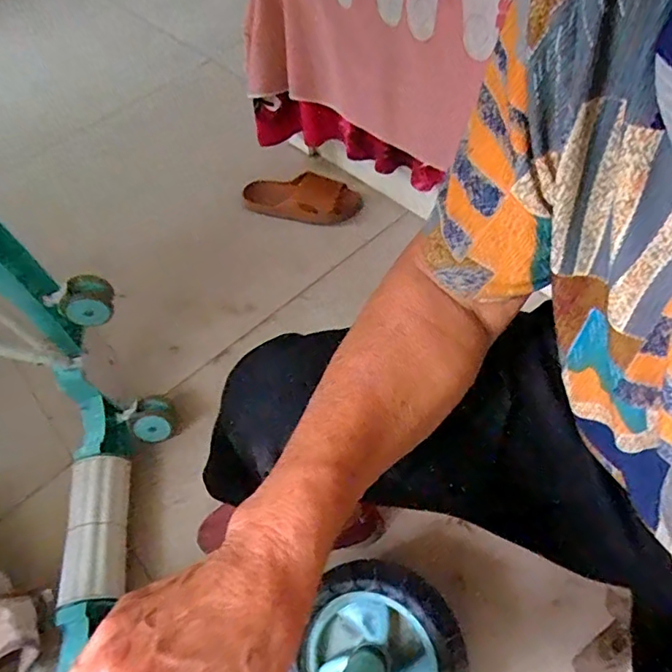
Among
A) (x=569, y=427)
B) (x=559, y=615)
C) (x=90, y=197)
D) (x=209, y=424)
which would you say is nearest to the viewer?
(x=569, y=427)

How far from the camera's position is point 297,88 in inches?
37.44

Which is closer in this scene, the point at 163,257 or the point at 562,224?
the point at 562,224

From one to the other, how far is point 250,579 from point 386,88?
30.55 inches

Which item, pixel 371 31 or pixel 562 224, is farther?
pixel 371 31

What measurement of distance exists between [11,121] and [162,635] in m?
0.902

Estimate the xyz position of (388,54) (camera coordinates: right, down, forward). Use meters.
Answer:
(0.078, -0.416, 0.792)

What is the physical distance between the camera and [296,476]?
0.261m

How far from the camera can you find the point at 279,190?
1.072 meters

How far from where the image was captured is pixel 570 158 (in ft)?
0.747

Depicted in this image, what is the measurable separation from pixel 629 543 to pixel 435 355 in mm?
258

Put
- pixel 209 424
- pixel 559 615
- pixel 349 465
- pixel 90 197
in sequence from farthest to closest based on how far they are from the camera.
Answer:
pixel 90 197 → pixel 209 424 → pixel 559 615 → pixel 349 465

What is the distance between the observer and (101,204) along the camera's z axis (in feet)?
3.881

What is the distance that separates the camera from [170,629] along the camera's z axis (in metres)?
0.213

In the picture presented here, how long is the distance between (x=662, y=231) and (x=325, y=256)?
79.9 centimetres

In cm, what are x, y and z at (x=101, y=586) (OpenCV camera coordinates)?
(-28.6, 30.6, 65.4)

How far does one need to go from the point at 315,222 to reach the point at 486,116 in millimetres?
811

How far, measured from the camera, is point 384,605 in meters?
0.582

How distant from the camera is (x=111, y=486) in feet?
2.394

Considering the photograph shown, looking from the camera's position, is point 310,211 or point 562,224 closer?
point 562,224

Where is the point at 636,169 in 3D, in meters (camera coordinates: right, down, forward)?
(0.121, -0.067, 0.216)

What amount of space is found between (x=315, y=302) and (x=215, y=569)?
0.745 m

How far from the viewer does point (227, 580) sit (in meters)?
0.228
